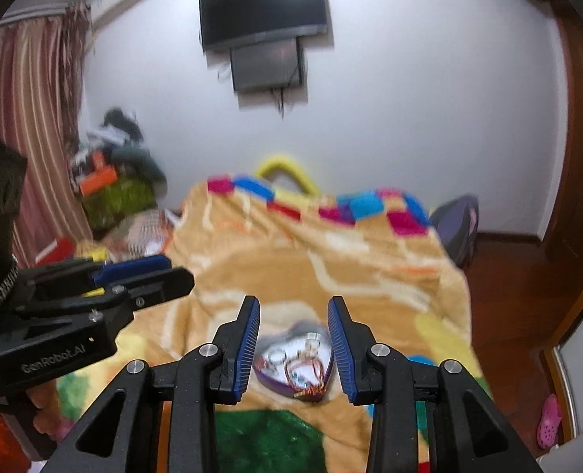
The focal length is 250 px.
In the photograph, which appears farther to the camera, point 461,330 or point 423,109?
point 423,109

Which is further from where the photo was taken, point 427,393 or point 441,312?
point 441,312

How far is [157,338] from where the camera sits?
0.986ft

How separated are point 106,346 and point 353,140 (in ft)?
4.688

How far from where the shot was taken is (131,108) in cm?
139.6

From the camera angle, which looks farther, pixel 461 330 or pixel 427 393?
pixel 461 330

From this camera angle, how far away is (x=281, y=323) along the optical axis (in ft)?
1.119

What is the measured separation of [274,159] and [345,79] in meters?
0.642

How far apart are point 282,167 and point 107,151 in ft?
3.942

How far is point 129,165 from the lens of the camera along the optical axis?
1.404 m

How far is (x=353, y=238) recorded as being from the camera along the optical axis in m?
0.662

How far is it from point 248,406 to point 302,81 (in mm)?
1356

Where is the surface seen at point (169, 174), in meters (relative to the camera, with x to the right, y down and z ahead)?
(-0.913, -0.469, 1.648)

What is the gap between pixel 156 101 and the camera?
53.23 inches

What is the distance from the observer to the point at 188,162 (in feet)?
5.151

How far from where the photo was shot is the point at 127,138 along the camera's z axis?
4.526 ft

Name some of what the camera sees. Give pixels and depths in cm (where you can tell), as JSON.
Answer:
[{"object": "mounted TV", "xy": [262, 12]}, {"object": "heart-shaped tin", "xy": [280, 384], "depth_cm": 23.0}, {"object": "pink shoe", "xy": [549, 421]}, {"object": "orange patterned blanket", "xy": [339, 266], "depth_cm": 42.6}, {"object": "striped curtain", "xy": [27, 101]}]

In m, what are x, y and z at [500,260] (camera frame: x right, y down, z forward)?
(1.385, 0.147, 1.187)
